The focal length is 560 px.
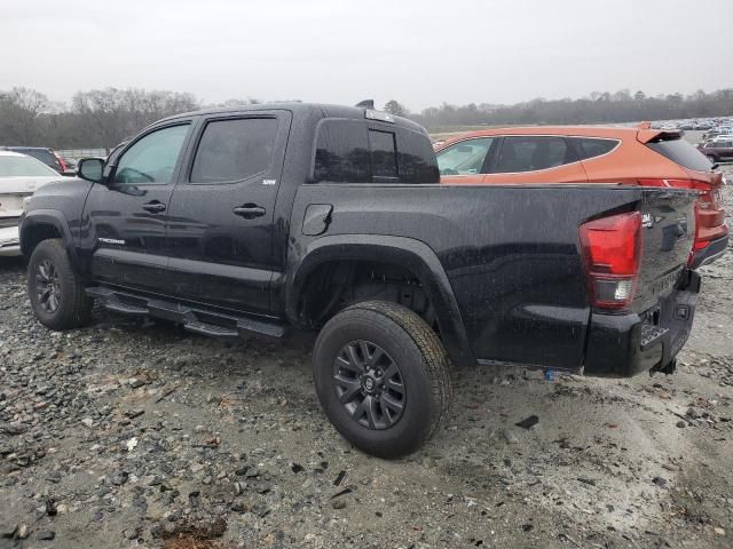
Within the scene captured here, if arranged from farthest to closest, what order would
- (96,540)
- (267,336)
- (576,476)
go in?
(267,336)
(576,476)
(96,540)

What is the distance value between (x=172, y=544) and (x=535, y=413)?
2.20 meters

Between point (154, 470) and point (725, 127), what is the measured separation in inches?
2528

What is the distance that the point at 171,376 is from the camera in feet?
13.1

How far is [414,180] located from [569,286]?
2091 mm

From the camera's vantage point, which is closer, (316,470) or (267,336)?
(316,470)

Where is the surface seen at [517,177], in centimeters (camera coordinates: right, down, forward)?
(156, -100, 583)

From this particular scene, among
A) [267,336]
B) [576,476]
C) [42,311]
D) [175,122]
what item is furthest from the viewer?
[42,311]

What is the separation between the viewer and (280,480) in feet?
9.09

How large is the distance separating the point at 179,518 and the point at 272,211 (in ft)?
5.51

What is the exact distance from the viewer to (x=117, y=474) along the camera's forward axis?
110 inches

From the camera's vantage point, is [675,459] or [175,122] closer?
[675,459]

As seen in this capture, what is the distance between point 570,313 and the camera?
2.42 metres

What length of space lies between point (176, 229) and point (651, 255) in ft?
9.36

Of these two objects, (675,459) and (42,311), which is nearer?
(675,459)

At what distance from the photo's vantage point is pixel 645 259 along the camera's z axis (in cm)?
246

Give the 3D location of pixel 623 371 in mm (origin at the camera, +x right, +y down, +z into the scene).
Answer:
(1103, 415, 2414)

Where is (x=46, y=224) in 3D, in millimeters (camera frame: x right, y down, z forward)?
(-2814, -438, 4945)

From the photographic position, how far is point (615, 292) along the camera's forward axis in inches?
92.4

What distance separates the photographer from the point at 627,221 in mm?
2305

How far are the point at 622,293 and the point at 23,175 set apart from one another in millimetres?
7424

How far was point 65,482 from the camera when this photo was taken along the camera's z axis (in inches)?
108

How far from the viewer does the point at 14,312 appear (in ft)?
18.1
